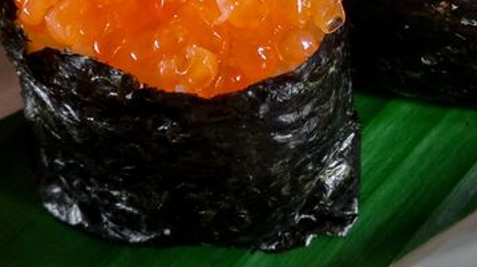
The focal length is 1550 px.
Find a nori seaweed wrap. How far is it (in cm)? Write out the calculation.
Position in the image: (189, 148)
Endpoints: (29, 124), (356, 174)
Span in the image = sqrt((356 - 29)**2 + (174 - 124)**2) = 331 px
True span ~ 4.3 cm
Depth = focal length * true span / span in the image = 1550 * 4.3 / 331 = 20.1 cm
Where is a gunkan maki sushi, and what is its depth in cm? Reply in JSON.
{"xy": [170, 39], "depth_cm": 19.0}
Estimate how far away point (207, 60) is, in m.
0.189
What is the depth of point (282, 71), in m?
0.195
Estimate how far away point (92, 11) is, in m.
0.194
